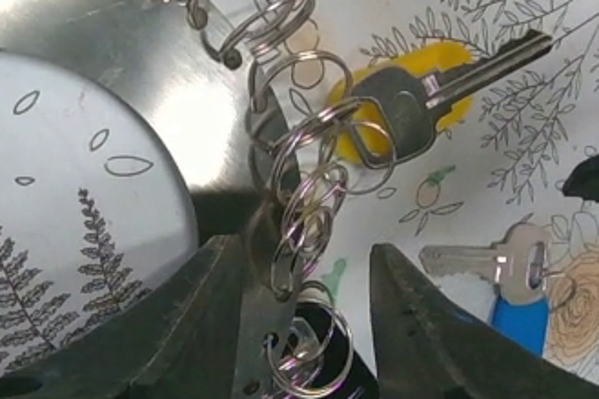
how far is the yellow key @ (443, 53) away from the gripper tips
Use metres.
Around 0.067 m, I'd say.
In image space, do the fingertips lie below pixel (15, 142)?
Yes.
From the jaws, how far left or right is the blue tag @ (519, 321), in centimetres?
Just about 6.5 cm to the right.
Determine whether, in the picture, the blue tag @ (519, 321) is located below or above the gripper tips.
In the picture, the blue tag @ (519, 321) is below the gripper tips.
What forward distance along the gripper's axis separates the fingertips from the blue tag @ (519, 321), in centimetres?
The blue tag @ (519, 321): 2.2 cm.
